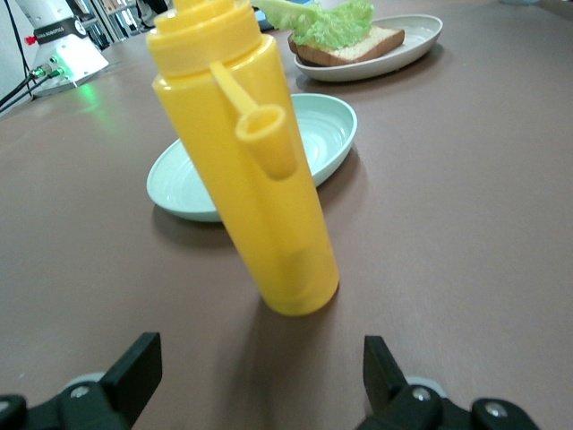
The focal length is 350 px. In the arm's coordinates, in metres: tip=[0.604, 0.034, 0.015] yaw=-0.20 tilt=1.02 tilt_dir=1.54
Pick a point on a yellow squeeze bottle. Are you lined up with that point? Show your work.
Yellow squeeze bottle: pixel (219, 85)
Spot straight below the gripper: (277, 361)
Error right in the picture ~ 0.022 m, ignoring height (the point only appears left of the landing spot because of the viewpoint)
Error up in the picture ~ 0.017 m
Picture right, in the arm's axes = (cos(yaw), sin(yaw)) = (cos(-0.20), sin(-0.20)) = (0.980, -0.199)
Picture up, in the arm's axes = (-sin(yaw), cos(yaw)) = (0.199, 0.980)
Move = error right * picture right + error up * picture up = 0.022 * (0.980, -0.199) + 0.017 * (0.199, 0.980) = (0.025, 0.012) m
Goal = tip + move = (0.604, 0.034) + (0.025, 0.012) = (0.629, 0.046) m
Length of the move = sqrt(0.025**2 + 0.012**2) = 0.028 m
Lined up (within 0.02 m)? 0.028 >= 0.02, so no
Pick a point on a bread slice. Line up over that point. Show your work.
Bread slice: pixel (380, 39)
Spot straight below the gripper: (277, 361)
Error right in the picture ~ 0.146 m
Error up in the picture ~ 0.408 m
Picture right, in the arm's axes = (cos(yaw), sin(yaw)) = (cos(-0.20), sin(-0.20)) = (0.980, -0.199)
Picture up, in the arm's axes = (-sin(yaw), cos(yaw)) = (0.199, 0.980)
Move = error right * picture right + error up * picture up = 0.146 * (0.980, -0.199) + 0.408 * (0.199, 0.980) = (0.224, 0.371) m
Goal = tip + move = (0.604, 0.034) + (0.224, 0.371) = (0.828, 0.405) m
Length of the move = sqrt(0.224**2 + 0.371**2) = 0.433 m
Lined up before moving (within 0.02 m)? 0.433 >= 0.02, so no
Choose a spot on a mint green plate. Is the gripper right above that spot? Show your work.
Mint green plate: pixel (327, 121)
Spot straight below the gripper: (277, 361)
Error right in the picture ~ 0.052 m
Error up in the picture ~ 0.235 m
Picture right, in the arm's axes = (cos(yaw), sin(yaw)) = (cos(-0.20), sin(-0.20)) = (0.980, -0.199)
Picture up, in the arm's axes = (-sin(yaw), cos(yaw)) = (0.199, 0.980)
Move = error right * picture right + error up * picture up = 0.052 * (0.980, -0.199) + 0.235 * (0.199, 0.980) = (0.098, 0.220) m
Goal = tip + move = (0.604, 0.034) + (0.098, 0.220) = (0.702, 0.254) m
Length of the move = sqrt(0.098**2 + 0.220**2) = 0.241 m
Lined up (within 0.02 m)? 0.241 >= 0.02, so no
